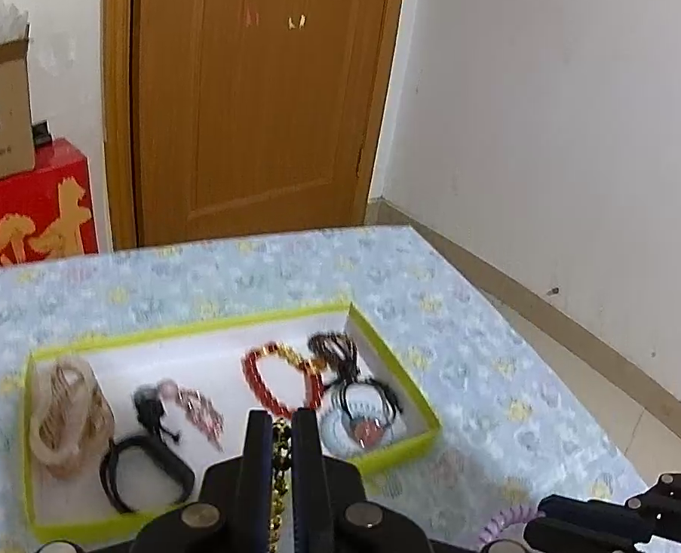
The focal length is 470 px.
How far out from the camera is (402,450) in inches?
11.72

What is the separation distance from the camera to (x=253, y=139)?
1178 mm

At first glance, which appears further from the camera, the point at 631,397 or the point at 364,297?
the point at 631,397

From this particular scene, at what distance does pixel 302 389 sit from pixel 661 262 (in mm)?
1161

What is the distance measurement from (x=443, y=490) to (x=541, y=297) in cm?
120.8

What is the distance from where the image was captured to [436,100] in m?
1.431

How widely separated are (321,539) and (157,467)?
0.246 meters

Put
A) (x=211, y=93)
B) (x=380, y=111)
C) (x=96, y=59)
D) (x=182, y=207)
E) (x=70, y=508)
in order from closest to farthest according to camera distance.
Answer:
1. (x=70, y=508)
2. (x=96, y=59)
3. (x=211, y=93)
4. (x=182, y=207)
5. (x=380, y=111)

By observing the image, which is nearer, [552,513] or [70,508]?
[552,513]

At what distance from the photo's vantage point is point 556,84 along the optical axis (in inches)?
44.31

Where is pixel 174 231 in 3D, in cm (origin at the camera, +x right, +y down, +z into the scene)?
(-42.4, -12.0, 113.8)

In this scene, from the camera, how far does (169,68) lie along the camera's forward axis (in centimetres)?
89.7

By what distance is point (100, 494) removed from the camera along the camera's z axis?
0.802 feet

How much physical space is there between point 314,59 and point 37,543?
4.087ft

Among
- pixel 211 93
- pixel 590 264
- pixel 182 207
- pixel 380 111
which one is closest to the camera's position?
pixel 211 93

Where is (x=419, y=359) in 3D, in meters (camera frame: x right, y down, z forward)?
(0.073, 0.075, 0.417)

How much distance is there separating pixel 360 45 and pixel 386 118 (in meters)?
0.307

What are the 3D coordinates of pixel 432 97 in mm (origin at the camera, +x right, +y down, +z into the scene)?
(315, -588, 1436)

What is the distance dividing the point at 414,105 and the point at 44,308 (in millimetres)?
1383

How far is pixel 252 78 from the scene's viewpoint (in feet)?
3.524

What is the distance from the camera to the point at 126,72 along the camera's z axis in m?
0.849

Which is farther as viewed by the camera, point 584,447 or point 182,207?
point 182,207

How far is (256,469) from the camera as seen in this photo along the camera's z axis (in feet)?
0.293
